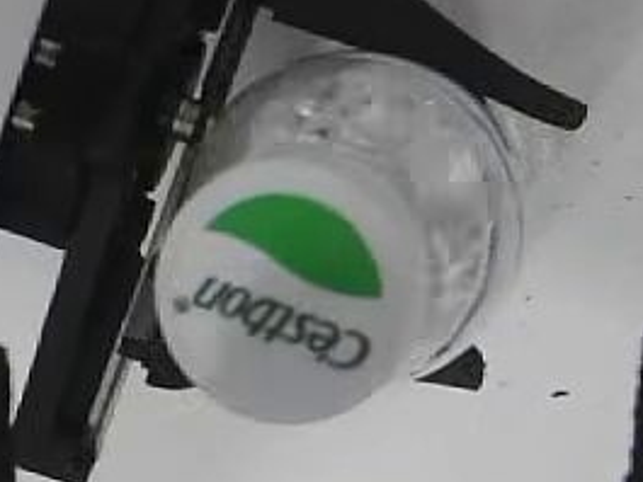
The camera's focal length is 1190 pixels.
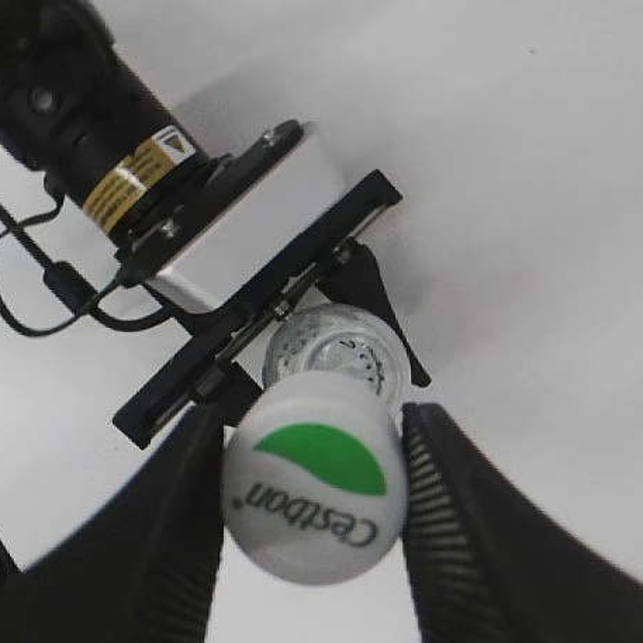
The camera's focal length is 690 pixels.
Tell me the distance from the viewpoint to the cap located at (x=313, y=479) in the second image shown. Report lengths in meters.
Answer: 0.106 metres
